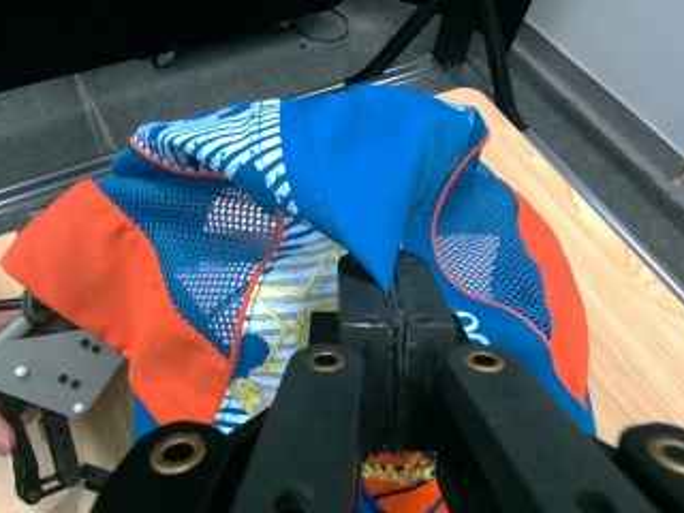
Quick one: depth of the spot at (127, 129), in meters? 1.369 meters
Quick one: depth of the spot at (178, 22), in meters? 1.362 meters
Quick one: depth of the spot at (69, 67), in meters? 1.317 meters
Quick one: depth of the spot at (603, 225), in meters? 0.481 meters
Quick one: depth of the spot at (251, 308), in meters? 0.134 meters
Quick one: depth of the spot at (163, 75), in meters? 1.501 meters
